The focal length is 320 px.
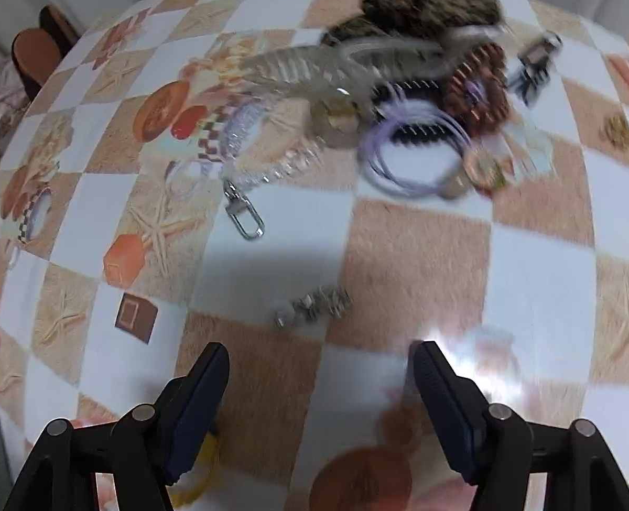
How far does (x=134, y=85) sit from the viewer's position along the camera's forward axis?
7.85 inches

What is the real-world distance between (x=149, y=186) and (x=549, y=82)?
263 mm

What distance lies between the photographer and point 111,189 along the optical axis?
16.9 cm

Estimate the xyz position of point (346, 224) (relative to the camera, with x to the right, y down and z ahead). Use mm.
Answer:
(14, -14, 140)

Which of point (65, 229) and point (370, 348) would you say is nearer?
point (370, 348)

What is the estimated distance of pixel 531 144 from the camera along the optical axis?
139 millimetres

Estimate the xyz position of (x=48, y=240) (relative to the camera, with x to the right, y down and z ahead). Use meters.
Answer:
(-0.187, -0.012, 0.169)

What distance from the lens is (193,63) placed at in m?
0.194

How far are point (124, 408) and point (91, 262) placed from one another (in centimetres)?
8.5

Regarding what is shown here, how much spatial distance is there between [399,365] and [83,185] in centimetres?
22.1

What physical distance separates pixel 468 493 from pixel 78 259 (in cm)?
24.1

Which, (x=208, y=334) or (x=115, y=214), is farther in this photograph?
(x=115, y=214)

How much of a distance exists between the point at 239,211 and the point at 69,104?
23.8 cm

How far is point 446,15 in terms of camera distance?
0.380ft

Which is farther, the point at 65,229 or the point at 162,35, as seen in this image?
the point at 162,35

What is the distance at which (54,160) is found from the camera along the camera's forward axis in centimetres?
19.2

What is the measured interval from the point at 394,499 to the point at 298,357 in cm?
7.6

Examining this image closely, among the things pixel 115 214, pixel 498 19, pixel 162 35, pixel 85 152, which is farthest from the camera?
pixel 162 35

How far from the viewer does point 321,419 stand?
0.118m

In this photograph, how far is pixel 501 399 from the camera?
10.8cm

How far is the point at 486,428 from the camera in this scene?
0.197ft

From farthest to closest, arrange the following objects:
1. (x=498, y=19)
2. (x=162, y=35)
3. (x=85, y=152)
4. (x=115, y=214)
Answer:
(x=162, y=35), (x=85, y=152), (x=115, y=214), (x=498, y=19)

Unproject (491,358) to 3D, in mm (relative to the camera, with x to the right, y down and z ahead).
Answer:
(74, 42, 114)
